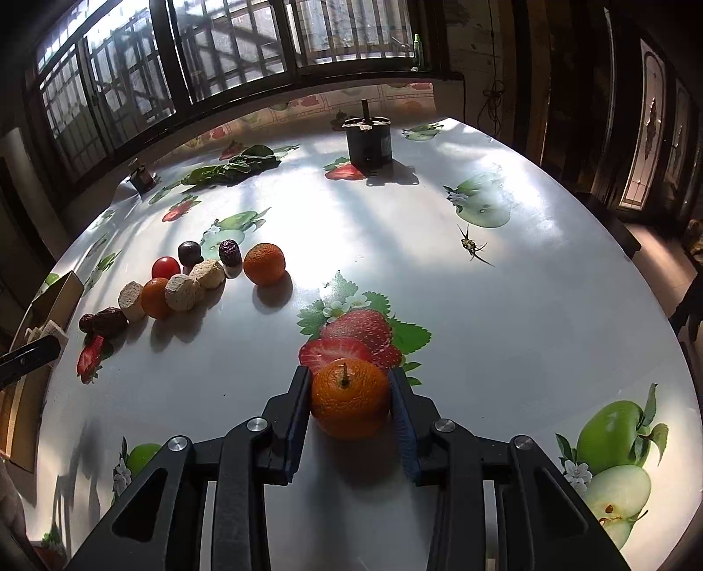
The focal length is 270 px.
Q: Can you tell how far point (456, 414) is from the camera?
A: 11.4 cm.
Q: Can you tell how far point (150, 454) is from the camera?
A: 11.3 cm.
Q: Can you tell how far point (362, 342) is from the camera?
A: 14.9 cm.
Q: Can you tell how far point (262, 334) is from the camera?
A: 16.3 cm.
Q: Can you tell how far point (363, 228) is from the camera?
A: 22.0 cm.
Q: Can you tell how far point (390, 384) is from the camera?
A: 11.0 cm.
